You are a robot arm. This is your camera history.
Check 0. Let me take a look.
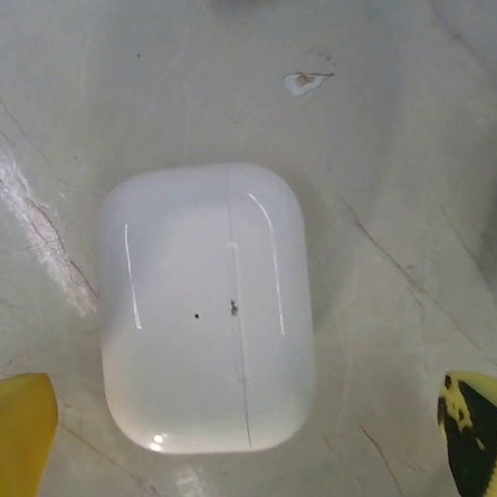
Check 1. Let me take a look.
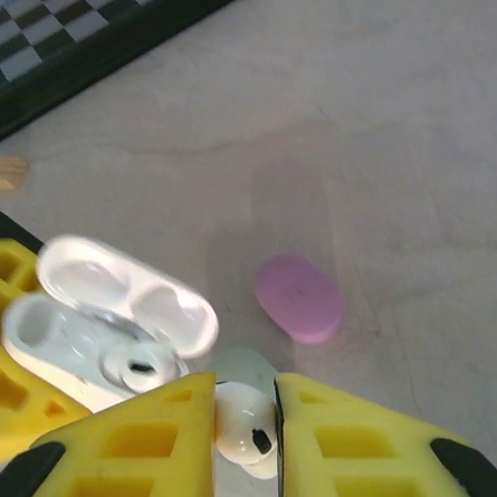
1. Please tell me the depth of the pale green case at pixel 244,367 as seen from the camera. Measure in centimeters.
24.8 cm.
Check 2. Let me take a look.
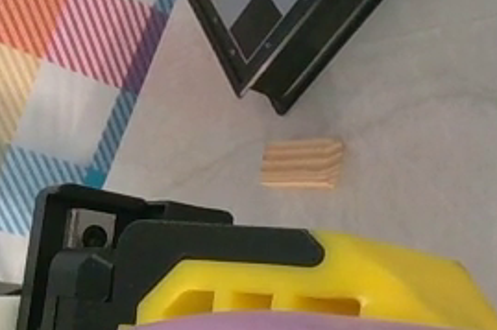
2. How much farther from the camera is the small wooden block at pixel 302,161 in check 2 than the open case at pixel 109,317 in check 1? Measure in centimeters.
33.5 cm.
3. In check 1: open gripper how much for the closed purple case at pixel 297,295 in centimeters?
4.1 cm.
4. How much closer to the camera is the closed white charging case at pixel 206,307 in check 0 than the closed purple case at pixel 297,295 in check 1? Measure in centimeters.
17.9 cm.
